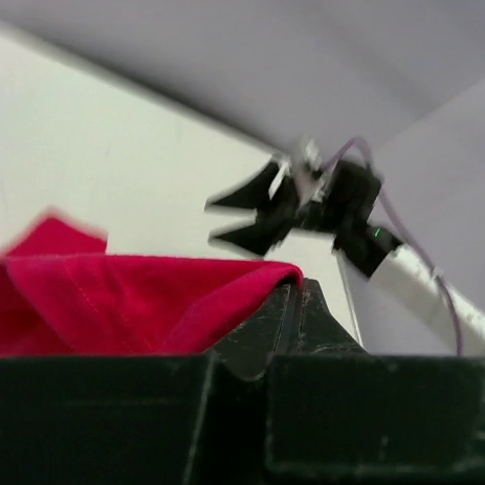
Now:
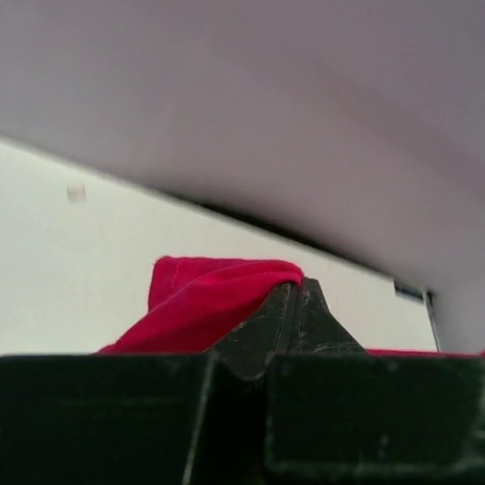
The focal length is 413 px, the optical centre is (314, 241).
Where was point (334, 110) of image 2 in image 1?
out of view
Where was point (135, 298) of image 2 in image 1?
[23, 149]
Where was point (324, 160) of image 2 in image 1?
[213, 26]
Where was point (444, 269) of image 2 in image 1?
[334, 152]
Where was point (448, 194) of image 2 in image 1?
[334, 70]
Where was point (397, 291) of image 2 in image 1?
hidden
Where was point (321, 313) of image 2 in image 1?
on the gripper
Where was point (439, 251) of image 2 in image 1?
[329, 133]
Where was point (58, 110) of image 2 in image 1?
out of view
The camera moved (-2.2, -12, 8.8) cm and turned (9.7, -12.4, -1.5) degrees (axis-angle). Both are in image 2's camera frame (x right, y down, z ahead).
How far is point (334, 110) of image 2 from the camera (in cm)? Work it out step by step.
Same point in image 1: out of view, so can't triangulate
Depth by eye ~ 65.2 cm
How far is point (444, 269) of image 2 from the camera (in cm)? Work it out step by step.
Same point in image 1: (334, 152)
Lens distortion: small
Corrected for the turn = (334, 152) rotated by (-9.7, 12.4, 1.5) degrees = (426, 223)
Disparity in y = 223 - 269 = -46 px
Pixels from centre = 223 - 241 = -18 px
Depth = (focal length * move down - pixels from centre * move ahead) / disparity = (413 * (-12) - (-18) * 8.8) / (-46) = (-4956 - (-158.4)) / (-46) = -4797.6 / (-46) = 104.3 cm
